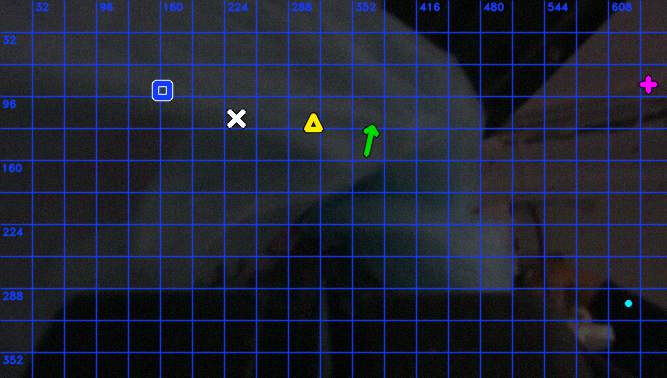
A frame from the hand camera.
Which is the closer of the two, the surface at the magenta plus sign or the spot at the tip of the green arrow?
spot at the tip of the green arrow
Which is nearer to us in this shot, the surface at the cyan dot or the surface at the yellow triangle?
surface at the yellow triangle
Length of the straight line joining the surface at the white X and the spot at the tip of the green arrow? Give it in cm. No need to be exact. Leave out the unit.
3
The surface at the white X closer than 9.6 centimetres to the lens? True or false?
True.
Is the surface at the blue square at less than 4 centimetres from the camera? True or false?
False.
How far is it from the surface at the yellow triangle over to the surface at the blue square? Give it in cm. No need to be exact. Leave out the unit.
3
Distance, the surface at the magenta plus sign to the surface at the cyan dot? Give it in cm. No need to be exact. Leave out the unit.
57
